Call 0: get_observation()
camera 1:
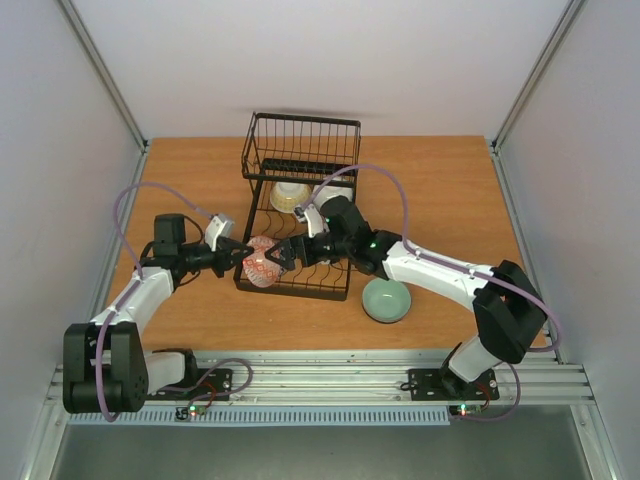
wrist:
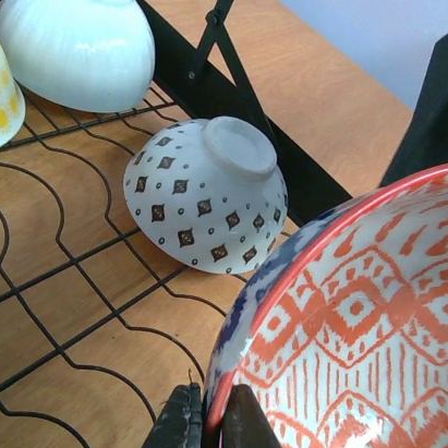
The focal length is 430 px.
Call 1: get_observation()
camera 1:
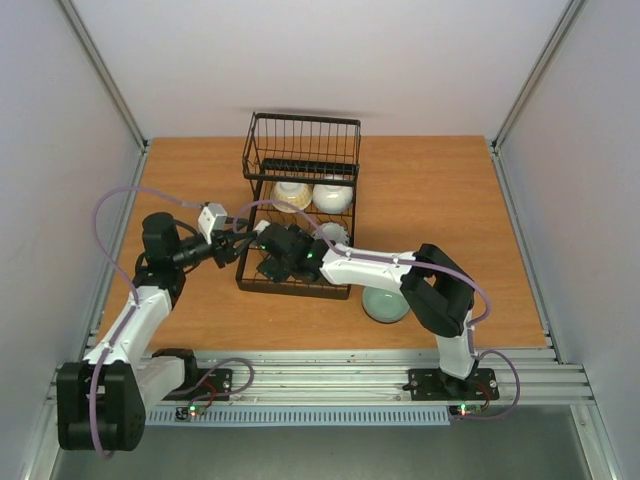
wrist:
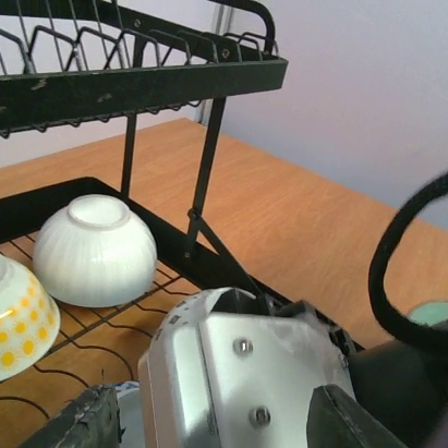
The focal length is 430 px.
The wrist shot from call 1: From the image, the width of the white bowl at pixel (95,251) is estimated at 0.109 m.
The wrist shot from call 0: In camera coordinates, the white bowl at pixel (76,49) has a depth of 0.269 m.
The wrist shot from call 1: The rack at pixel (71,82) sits 0.168 m from the camera.
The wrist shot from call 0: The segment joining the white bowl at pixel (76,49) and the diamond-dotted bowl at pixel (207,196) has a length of 0.130 m.
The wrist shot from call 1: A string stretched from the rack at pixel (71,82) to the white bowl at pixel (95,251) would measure 0.214 m.
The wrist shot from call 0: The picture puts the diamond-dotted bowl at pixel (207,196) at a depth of 0.245 m.
